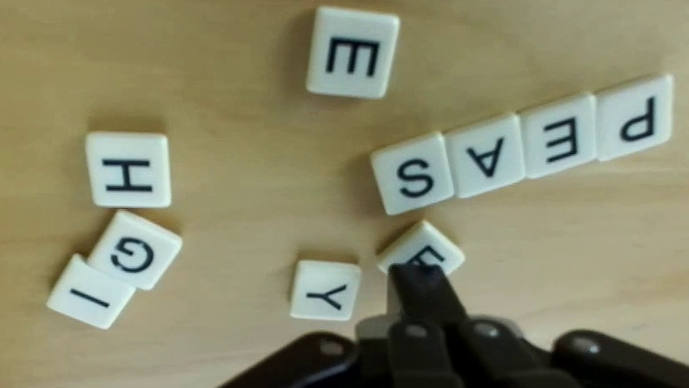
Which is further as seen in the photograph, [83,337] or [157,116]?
[83,337]

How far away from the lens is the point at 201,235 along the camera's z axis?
163 millimetres

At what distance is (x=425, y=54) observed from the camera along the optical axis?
0.146 metres

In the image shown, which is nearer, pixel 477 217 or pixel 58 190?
pixel 58 190

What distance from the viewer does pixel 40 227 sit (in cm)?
15.4

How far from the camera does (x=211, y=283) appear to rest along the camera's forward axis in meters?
0.171

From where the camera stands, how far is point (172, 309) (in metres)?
0.174

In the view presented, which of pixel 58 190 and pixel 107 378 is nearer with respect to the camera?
pixel 58 190

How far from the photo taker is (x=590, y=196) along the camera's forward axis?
0.573 feet

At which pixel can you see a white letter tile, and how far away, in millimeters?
(419, 238), 170 millimeters

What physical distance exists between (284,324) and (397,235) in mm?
45

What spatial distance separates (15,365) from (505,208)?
0.500 ft

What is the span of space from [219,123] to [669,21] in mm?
110

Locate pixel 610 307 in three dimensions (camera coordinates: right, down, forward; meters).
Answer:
(0.085, 0.037, 0.199)

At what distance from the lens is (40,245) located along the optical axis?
0.157 m

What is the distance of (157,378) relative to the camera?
0.615ft

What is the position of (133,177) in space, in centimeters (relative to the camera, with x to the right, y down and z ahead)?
(-5.1, -0.4, 14.6)

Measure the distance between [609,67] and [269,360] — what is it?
109mm
